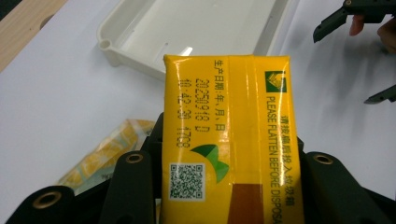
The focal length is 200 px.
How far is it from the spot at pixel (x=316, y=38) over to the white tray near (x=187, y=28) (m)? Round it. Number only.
0.18
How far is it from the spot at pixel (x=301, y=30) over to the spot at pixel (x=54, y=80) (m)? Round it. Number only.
0.36
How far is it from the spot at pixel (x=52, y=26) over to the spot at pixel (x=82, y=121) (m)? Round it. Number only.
0.17
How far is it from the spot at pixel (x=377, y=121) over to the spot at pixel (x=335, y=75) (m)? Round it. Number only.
0.08
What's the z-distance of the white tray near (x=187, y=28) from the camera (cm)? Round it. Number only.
30
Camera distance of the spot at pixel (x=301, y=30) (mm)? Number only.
304
